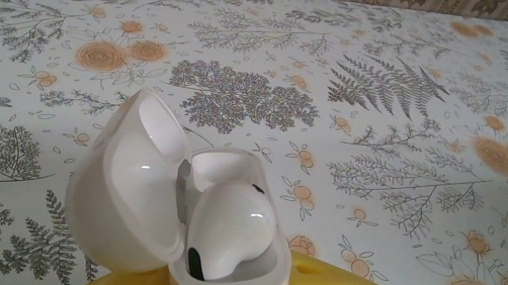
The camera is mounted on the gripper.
The estimated width of the seated earbud is 1.5 cm.
The direct distance between the lid located at [121, 198] and the seated earbud located at [232, 227] works out to 1.8 cm.
The camera depth at the seated earbud is 6.5 cm.
